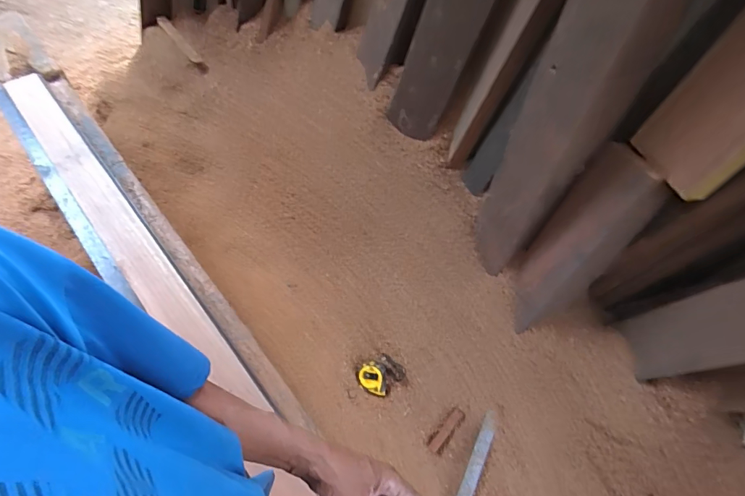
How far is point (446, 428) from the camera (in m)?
0.922
